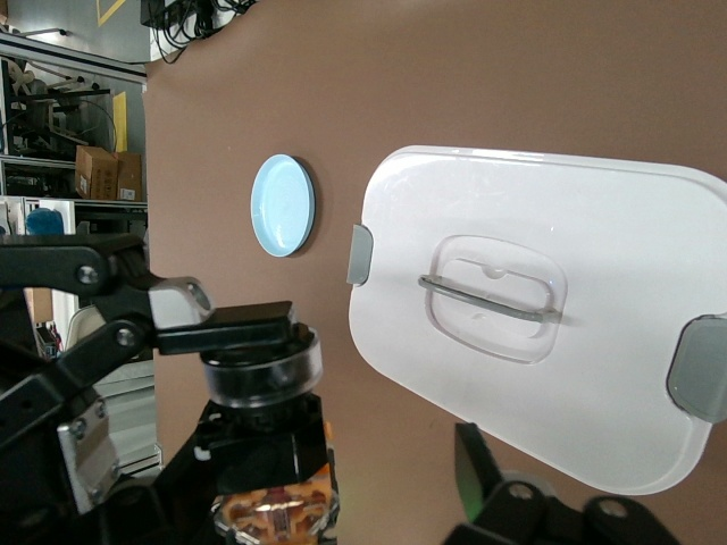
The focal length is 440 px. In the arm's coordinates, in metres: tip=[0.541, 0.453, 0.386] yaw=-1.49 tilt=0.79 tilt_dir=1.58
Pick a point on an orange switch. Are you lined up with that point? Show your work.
Orange switch: at (274, 509)
Spot straight below the gripper: (570, 336)
Gap right in the image ≈ 0.026 m (as if seen from straight overhead; perspective puts the point's pixel left of the landing spot)
Gap up in the image ≈ 0.002 m
Image right, in the arm's axes = (cos(yaw), sin(yaw)) = (cos(-1.49), sin(-1.49)) = (0.081, -0.997)
Image up, in the arm's axes = (-sin(yaw), cos(yaw)) = (0.997, 0.081)
Move = gap right * image right + gap up * image up = 0.026 * (0.081, -0.997) + 0.002 * (0.997, 0.081) = (0.004, -0.026) m
Target = tip + move = (0.541, 0.453) + (0.004, -0.026) = (0.545, 0.427) m
Distance to move = sqrt(0.004^2 + (-0.026)^2) = 0.026 m
Lined up (within 0.02 m)? 0.026 >= 0.02, so no
